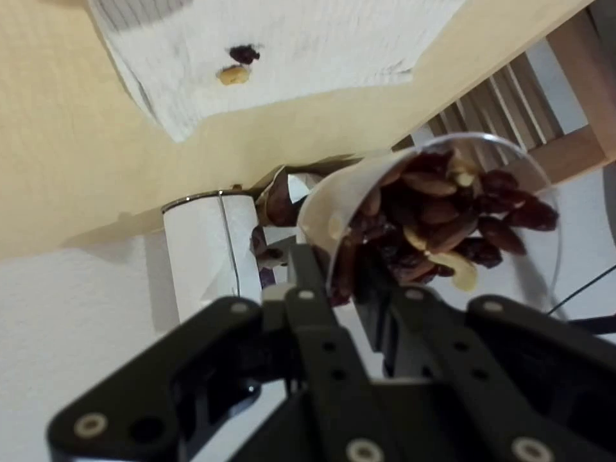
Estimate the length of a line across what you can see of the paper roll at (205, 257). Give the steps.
True size ≈ 13.8 cm
Opposite edges: (170, 263), (250, 250)
Size in pixels = √((250 - 170)² + (263 - 250)²) = 81 px
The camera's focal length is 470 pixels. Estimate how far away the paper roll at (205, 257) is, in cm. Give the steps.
Depth = focal length × true size / size in pixels = 470 × 13.8 / 81 = 80.1 cm
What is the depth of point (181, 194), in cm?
72.9
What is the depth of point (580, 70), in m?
0.59
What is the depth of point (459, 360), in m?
0.09
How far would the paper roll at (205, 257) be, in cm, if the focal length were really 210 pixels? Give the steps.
Depth = focal length × true size / size in pixels = 210 × 13.8 / 81 = 35.8 cm
